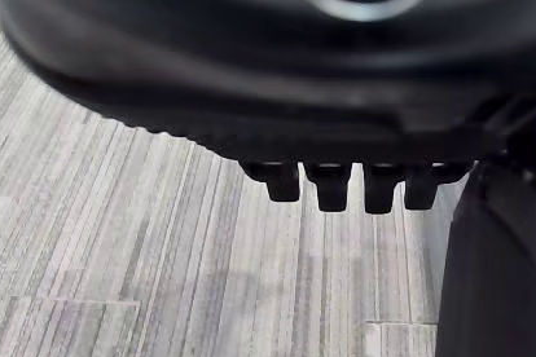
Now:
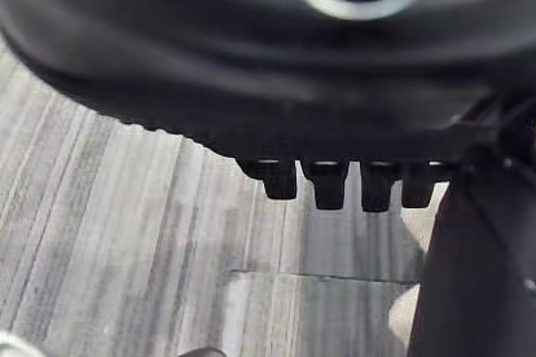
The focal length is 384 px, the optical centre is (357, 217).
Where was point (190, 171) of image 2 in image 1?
[315, 223]
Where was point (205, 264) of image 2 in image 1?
[342, 317]
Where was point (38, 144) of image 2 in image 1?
[180, 207]
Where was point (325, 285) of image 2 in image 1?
hidden
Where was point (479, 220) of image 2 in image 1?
on the gripper
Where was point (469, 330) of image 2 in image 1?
on the gripper
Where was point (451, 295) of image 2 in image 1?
on the gripper
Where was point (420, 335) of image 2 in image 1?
on the gripper
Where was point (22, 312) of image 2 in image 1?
out of view
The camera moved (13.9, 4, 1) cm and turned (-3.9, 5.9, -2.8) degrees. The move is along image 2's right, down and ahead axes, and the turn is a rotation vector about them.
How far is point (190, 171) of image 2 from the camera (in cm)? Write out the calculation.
Same point in image 1: (315, 223)
Lens distortion: small
Without the rotation = (315, 223) rotated by (3.9, -5.9, 2.8) degrees = (275, 194)
Shift in x = 275 - 190 = 85 px
Pixels from centre = 275 - 357 = -82 px
Depth = (focal length * move right - pixels from centre * move ahead) / shift = (384 * 13.9 - (-82) * 1) / 85 = (5337.6 - (-82)) / 85 = 5419.6 / 85 = 63.8 cm
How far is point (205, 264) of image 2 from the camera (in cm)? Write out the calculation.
Same point in image 1: (342, 317)
Lens distortion: small
Without the rotation = (342, 317) rotated by (3.9, -5.9, 2.8) degrees = (298, 289)
Shift in x = 298 - 205 = 93 px
Pixels from centre = 298 - 357 = -59 px
Depth = (focal length * move right - pixels from centre * move ahead) / shift = (384 * 13.9 - (-59) * 1) / 93 = (5337.6 - (-59)) / 93 = 5396.6 / 93 = 58.0 cm
